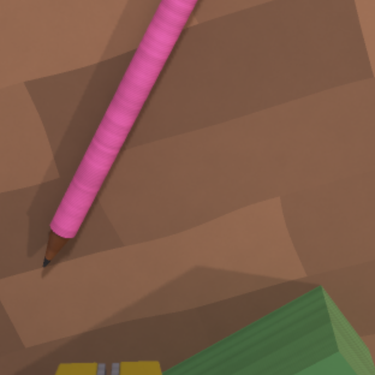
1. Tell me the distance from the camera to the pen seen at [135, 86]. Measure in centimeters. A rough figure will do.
20
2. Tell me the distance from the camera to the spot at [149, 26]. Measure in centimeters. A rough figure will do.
20
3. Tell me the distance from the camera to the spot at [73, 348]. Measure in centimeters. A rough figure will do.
25
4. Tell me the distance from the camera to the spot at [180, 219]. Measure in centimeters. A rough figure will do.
23
